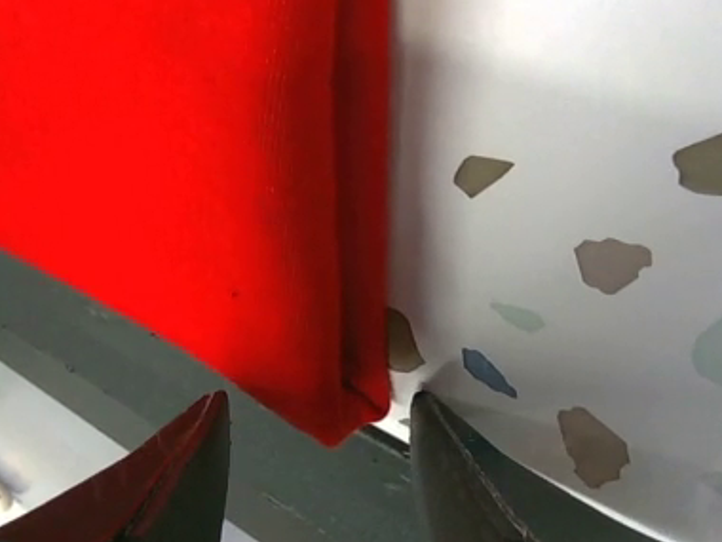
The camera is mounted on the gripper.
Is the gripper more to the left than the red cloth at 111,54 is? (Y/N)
N
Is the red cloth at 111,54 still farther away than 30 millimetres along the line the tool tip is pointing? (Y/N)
N
